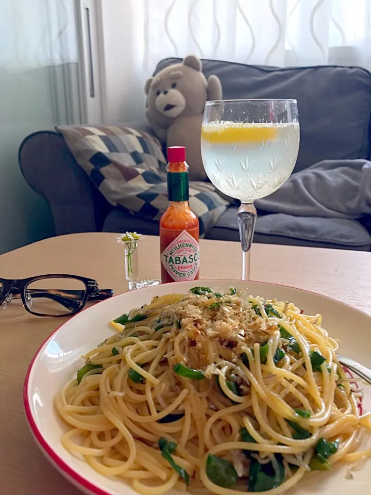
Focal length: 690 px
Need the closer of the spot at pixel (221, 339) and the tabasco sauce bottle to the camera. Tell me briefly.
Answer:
That would be the spot at pixel (221, 339).
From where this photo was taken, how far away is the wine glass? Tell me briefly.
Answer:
I'd say 67.1 cm.
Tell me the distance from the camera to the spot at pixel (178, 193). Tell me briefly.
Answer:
65.9 cm from the camera.
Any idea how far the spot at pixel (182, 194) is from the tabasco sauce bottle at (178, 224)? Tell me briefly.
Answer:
It's about 2.9 cm.
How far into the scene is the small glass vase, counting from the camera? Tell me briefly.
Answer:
Approximately 71.6 cm.
